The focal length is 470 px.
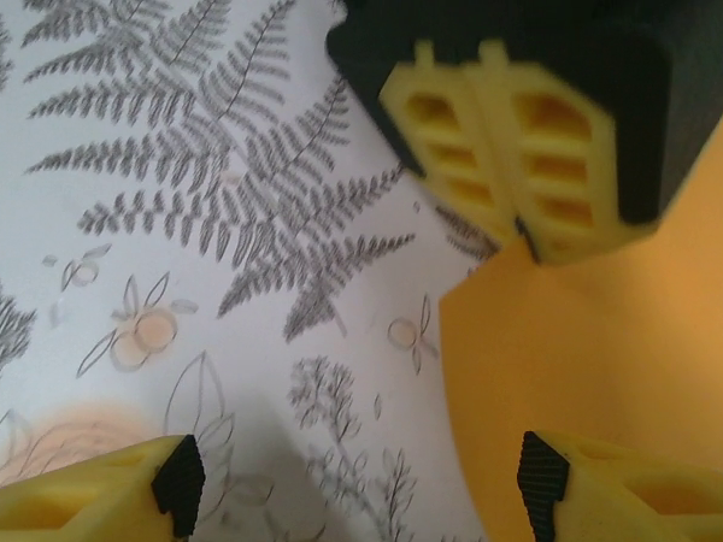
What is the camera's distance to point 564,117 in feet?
0.222

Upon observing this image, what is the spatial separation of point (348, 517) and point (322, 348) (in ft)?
0.141

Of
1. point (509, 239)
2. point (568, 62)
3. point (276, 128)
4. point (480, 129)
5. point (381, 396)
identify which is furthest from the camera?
point (276, 128)

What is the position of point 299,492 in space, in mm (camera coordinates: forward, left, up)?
(117, 16, -55)

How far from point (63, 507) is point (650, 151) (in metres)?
0.097

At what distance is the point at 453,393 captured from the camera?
0.131 metres

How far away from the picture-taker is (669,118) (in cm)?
5.4

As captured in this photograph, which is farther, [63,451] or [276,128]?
[276,128]

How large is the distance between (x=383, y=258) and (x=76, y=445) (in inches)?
3.66

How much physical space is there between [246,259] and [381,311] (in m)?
0.041

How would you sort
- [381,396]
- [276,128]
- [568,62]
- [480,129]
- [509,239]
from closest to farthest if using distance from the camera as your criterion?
[568,62] → [480,129] → [509,239] → [381,396] → [276,128]

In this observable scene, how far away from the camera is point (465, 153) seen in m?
0.090

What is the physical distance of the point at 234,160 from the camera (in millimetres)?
142

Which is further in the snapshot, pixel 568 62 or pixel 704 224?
pixel 704 224

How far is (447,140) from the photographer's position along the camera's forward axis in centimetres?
8.3

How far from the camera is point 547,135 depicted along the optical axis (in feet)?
0.227

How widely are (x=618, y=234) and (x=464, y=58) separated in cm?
4.2

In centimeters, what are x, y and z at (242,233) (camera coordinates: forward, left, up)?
(13.6, 3.4, 1.1)

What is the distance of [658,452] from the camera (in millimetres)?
136

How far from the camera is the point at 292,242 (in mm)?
137

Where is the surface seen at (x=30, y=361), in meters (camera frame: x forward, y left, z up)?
(0.115, 0.082, -0.023)

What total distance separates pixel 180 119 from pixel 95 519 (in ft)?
0.382

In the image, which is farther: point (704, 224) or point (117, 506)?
point (704, 224)
